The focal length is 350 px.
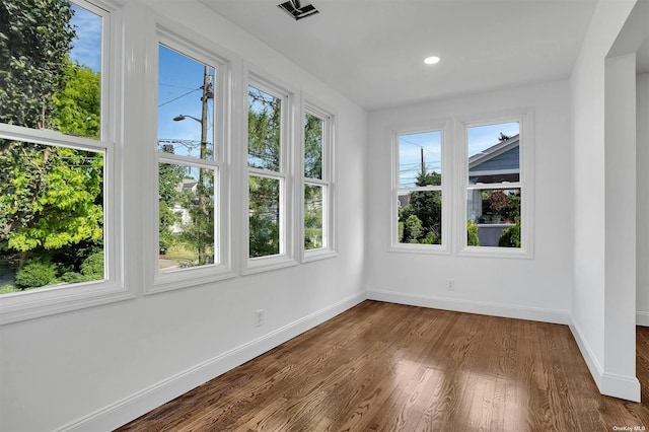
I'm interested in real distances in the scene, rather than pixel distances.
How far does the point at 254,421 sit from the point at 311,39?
9.39 feet

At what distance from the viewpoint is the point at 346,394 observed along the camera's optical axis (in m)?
2.35

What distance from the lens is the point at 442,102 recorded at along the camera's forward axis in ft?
14.8

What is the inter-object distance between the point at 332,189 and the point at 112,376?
2842 millimetres

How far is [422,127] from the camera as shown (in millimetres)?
4684

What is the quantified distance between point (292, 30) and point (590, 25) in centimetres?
231

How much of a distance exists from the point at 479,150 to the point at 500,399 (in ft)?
9.78

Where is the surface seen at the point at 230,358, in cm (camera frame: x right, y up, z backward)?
(-72, -110, -272)

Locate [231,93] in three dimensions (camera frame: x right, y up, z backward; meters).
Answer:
(-0.73, 0.96, -2.76)

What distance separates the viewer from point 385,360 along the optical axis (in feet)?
9.57

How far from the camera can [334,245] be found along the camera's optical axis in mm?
4227

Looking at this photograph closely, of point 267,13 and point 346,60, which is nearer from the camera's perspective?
point 267,13

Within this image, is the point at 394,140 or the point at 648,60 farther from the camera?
the point at 394,140

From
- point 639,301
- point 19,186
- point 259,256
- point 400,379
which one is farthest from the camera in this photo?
point 639,301

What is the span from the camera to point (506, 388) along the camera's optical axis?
2436mm

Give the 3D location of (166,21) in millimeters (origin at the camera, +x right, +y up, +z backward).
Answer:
(-1013, 1247, -2264)

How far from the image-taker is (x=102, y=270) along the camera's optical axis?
2.02 metres

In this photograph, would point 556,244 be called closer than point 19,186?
No

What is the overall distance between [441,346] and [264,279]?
173 cm

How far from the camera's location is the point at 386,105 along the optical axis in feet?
15.7

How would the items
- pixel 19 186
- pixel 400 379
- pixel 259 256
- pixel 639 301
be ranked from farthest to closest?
pixel 639 301 > pixel 259 256 > pixel 400 379 > pixel 19 186

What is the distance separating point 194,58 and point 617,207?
3.07 meters

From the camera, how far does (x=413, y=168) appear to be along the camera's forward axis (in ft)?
15.8
